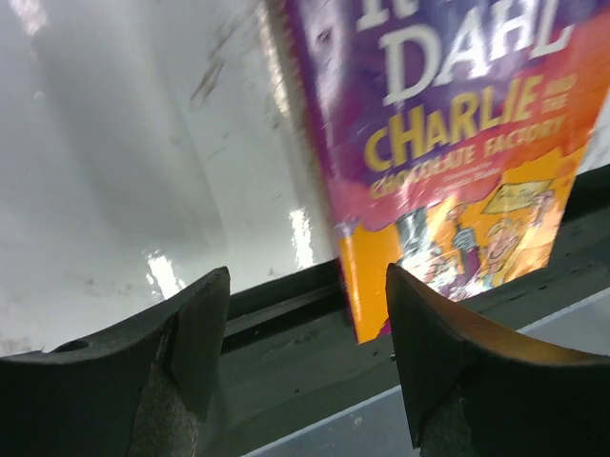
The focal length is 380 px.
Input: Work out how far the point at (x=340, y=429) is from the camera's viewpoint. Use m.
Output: 0.30 metres.
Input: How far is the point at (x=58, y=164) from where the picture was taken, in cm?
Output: 12 centimetres.
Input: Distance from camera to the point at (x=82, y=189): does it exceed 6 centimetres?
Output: Yes.
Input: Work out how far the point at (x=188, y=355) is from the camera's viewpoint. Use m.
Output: 0.10 metres.
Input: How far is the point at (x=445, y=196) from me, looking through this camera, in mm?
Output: 171 millimetres.
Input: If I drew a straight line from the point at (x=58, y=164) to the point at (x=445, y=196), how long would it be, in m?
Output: 0.15 metres.
